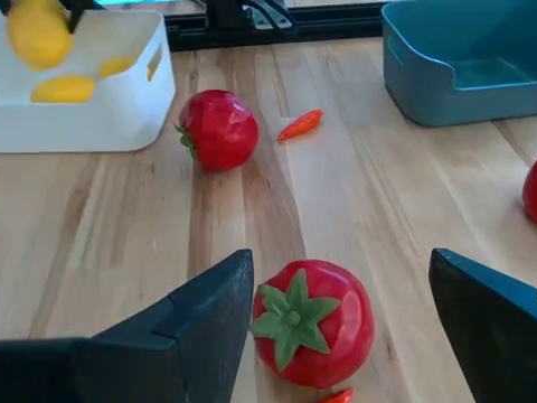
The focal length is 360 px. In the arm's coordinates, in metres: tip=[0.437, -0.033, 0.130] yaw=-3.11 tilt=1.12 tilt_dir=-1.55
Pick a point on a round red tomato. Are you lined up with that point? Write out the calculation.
Round red tomato: at (313, 319)
Going straight down, the gripper lands at: (334, 370)
Offset right in the picture ≈ -0.010 m
Offset up in the picture ≈ 0.018 m
Picture right, in the arm's axes = (cos(yaw), sin(yaw)) = (cos(-3.11), sin(-3.11)) = (-1.000, -0.032)
Picture up, in the arm's axes = (-sin(yaw), cos(yaw)) = (0.032, -1.000)
Move = offset right · picture right + offset up · picture up = -0.010 · (-1.000, -0.032) + 0.018 · (0.032, -1.000) = (0.011, -0.018) m
Goal = tip + move = (0.437, -0.033) + (0.011, -0.018) = (0.448, -0.051) m
Distance to move = √(0.011² + (-0.018)²) = 0.021 m
Lined up (within 0.02 m)? 0.021 ≥ 0.02, so no
